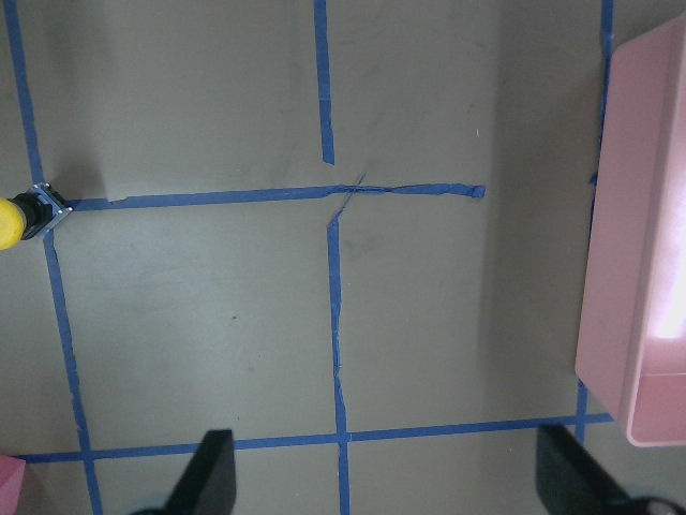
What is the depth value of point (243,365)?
About 0.461 meters
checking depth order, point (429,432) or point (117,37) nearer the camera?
Point (117,37)
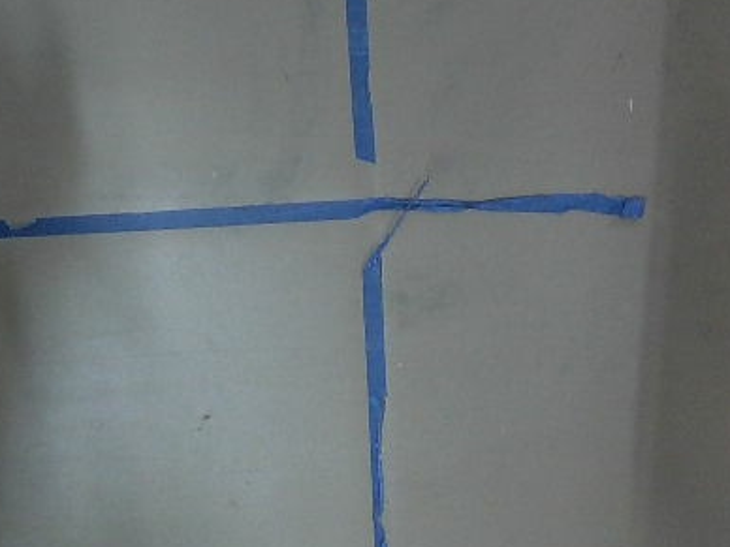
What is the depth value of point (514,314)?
About 0.453 meters
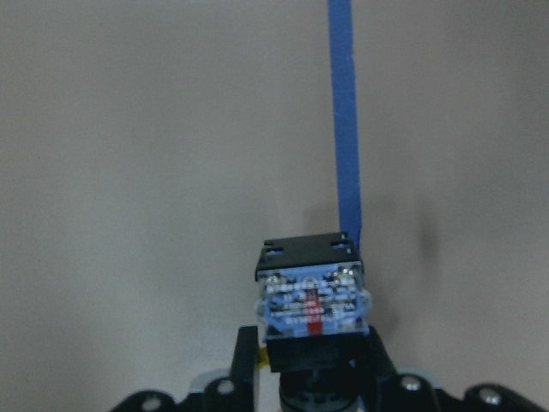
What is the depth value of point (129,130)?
About 0.186 meters
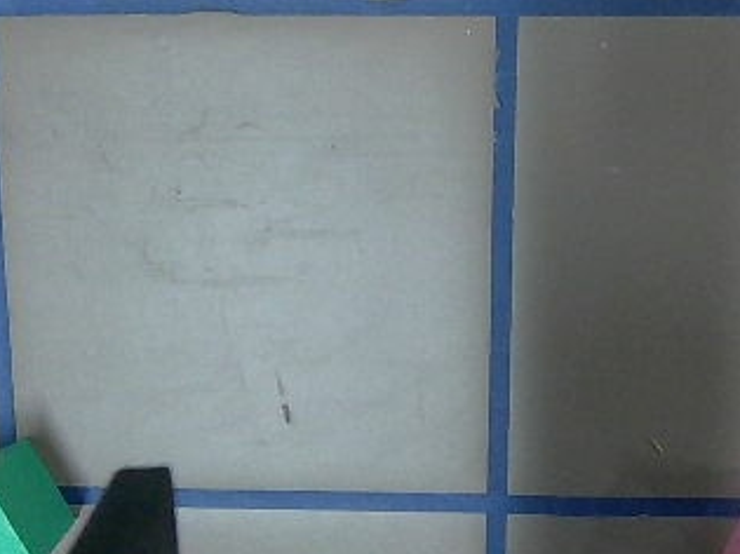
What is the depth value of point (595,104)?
About 0.489 meters
